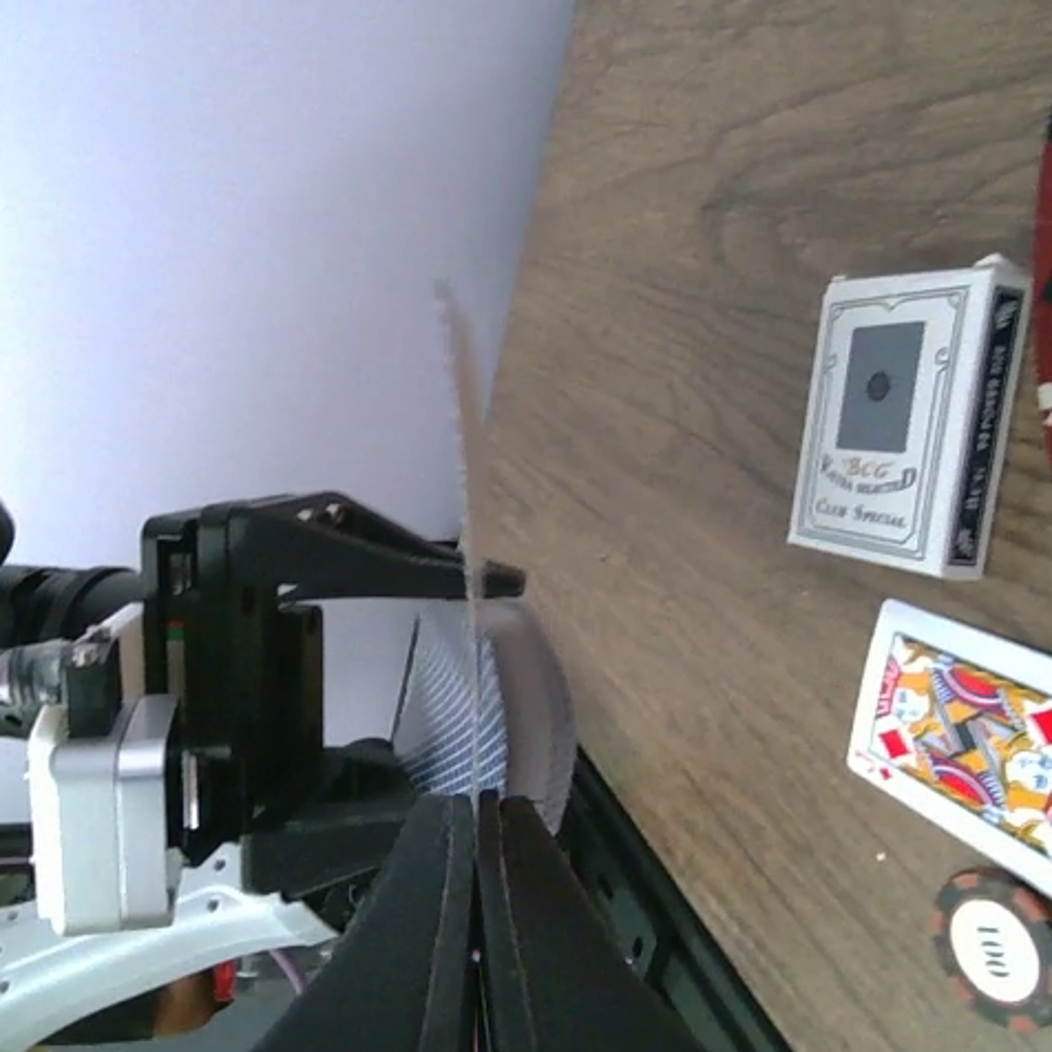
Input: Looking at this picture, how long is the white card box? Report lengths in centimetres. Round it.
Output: 9
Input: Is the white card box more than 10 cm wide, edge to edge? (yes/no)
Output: no
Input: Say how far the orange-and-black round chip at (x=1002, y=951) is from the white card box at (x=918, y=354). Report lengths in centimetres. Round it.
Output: 17
